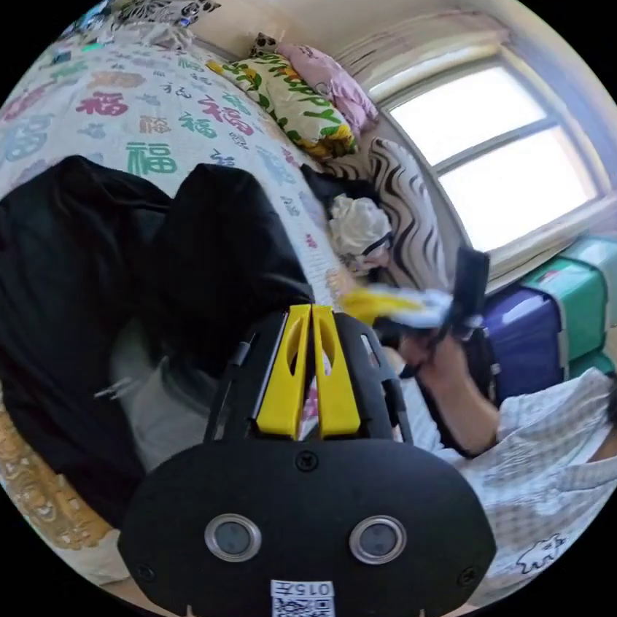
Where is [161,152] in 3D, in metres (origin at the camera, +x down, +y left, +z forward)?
(-0.269, 0.262, 0.239)

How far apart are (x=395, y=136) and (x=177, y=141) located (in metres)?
1.449

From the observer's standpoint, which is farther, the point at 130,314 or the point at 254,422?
the point at 130,314

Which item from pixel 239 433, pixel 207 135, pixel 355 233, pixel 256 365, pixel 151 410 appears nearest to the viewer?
pixel 239 433

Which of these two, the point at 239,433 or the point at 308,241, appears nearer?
the point at 239,433

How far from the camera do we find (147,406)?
157 millimetres

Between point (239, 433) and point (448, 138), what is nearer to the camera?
point (239, 433)

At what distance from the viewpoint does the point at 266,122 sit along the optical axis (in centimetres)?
67.8

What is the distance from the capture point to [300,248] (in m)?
0.480

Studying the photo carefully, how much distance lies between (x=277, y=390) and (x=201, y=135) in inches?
21.54

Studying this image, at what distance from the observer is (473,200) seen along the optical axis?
3.497 feet

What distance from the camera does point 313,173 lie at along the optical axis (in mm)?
739

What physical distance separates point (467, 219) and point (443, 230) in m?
0.317

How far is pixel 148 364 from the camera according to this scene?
175 mm

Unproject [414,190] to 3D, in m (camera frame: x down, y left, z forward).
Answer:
(-0.544, -0.493, 0.780)

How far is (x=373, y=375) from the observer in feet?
0.252

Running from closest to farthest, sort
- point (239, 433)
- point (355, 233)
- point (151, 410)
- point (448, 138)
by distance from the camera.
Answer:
1. point (239, 433)
2. point (151, 410)
3. point (355, 233)
4. point (448, 138)

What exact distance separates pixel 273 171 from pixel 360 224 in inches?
13.09

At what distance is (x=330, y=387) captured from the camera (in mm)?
74

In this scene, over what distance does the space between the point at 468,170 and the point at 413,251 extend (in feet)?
3.763

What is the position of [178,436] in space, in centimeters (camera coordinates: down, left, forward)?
(13.8, 13.9, 16.9)

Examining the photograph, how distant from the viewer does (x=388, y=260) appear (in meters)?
0.742

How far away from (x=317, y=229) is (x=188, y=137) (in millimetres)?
439
